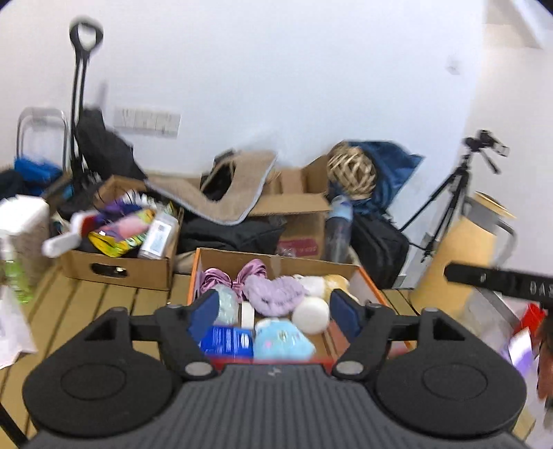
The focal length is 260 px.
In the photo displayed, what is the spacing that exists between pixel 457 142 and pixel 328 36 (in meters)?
0.908

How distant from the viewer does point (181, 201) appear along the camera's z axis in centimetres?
54.6

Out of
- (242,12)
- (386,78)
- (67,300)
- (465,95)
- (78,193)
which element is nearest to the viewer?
(67,300)

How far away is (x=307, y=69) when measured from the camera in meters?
0.819

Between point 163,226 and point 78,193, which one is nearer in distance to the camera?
point 163,226

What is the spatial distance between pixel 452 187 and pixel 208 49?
1119mm

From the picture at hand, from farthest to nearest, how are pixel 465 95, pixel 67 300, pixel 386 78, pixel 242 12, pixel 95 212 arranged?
pixel 465 95 > pixel 386 78 > pixel 242 12 > pixel 95 212 > pixel 67 300

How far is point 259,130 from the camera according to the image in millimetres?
900

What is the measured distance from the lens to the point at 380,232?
2.615ft

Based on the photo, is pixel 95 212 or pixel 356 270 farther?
pixel 356 270

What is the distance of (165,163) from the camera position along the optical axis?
34.75 inches

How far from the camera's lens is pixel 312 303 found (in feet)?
1.309

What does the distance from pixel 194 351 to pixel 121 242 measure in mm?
388

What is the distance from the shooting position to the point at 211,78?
0.771m

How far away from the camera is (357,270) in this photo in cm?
51.3

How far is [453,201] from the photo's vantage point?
36.08 inches

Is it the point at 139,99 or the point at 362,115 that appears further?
the point at 362,115

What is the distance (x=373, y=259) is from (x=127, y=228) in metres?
0.538

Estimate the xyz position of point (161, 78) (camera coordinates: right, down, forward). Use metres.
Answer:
(-0.399, -0.536, 0.727)

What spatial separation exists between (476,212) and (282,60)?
790mm

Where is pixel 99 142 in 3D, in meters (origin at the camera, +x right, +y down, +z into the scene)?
(-0.506, -0.255, 0.583)

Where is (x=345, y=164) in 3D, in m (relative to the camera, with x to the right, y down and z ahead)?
(0.253, -0.237, 0.886)

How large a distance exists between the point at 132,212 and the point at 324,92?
0.793 metres
